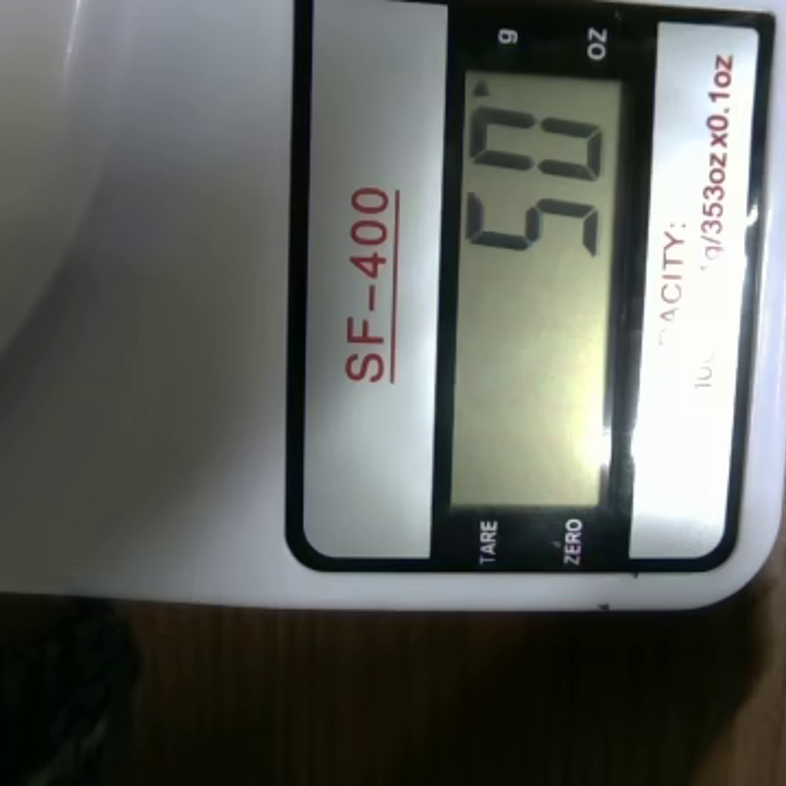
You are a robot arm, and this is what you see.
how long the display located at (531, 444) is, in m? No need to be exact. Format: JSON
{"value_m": 0.05}
